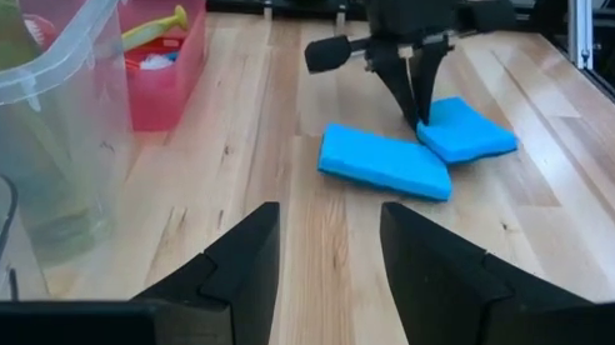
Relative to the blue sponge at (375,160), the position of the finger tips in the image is lower.
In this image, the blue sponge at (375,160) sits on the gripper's right.
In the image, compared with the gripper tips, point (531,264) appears lower.
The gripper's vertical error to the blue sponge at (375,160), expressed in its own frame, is 6.3cm down.
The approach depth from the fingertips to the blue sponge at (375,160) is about 21.0cm.
